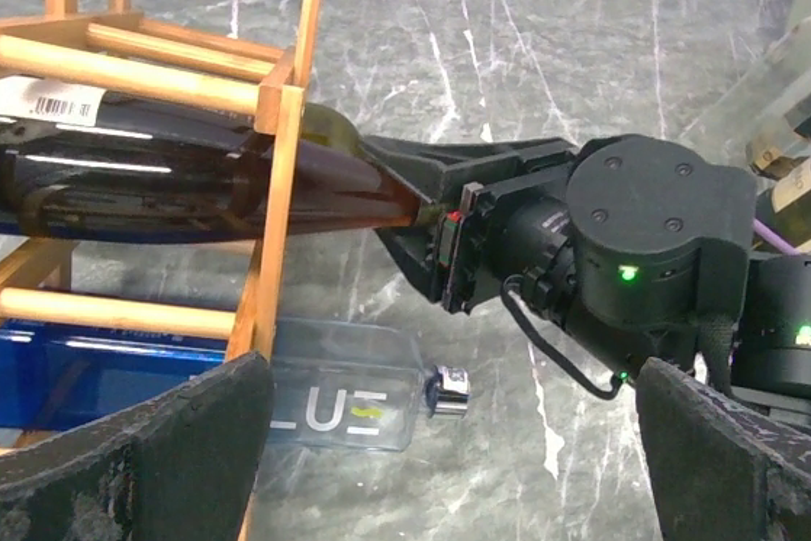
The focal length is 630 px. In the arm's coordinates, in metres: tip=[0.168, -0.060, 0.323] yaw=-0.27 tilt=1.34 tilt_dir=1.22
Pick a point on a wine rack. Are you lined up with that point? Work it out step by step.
Wine rack: at (58, 55)
Where the gripper would land if lowered straight down: (311, 499)
Gap right in the image ≈ -0.135 m
Gap up in the image ≈ 0.133 m
Image right, in the arm's axes = (cos(yaw), sin(yaw)) = (cos(-0.27), sin(-0.27)) = (0.964, -0.267)
Image up, in the arm's axes = (-sin(yaw), cos(yaw)) = (0.267, 0.964)
Move = gap right × image right + gap up × image up = -0.135 × (0.964, -0.267) + 0.133 × (0.267, 0.964) = (-0.095, 0.164) m
Target = tip + move = (0.168, -0.060) + (-0.095, 0.164) = (0.073, 0.104) m
Distance to move = √((-0.095)² + 0.164²) = 0.190 m
Lined up (within 0.02 m)? 0.190 ≥ 0.02, so no
